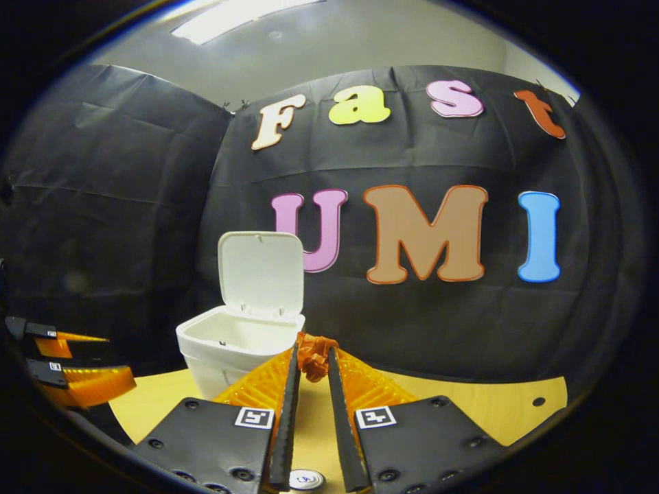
Does the small orange crumpled paper located at (314, 363) sit beyond the 50 millimetres mark from the camera? Answer yes or no.

Yes

which of the point at (322, 406) and the point at (364, 306) does the camera see from farther away
Answer in a sentence.

Ranking the point at (322, 406) and the point at (364, 306) by depth, the farther comes out as the point at (364, 306).

What's the z-distance of the point at (273, 295) from the camera? A rough figure will do. Answer in a sentence.

The distance from the camera to the point at (273, 295) comes out to 425 millimetres.

Which is nearer to the camera, would you say: the point at (237, 412) or the point at (349, 345)? Answer in a sentence.

Of the point at (237, 412) and the point at (349, 345), the camera is closer to the point at (237, 412).

What's the camera depth reading for the point at (259, 168)? A rough figure will do. Answer in a sentence.

The depth at the point at (259, 168) is 905 millimetres.

What is the Euclidean distance between the point at (186, 283) and the small orange crumpled paper located at (314, 363)? A rough figure will do. Answer in a sentence.

The point at (186, 283) and the small orange crumpled paper located at (314, 363) sit about 985 millimetres from each other.

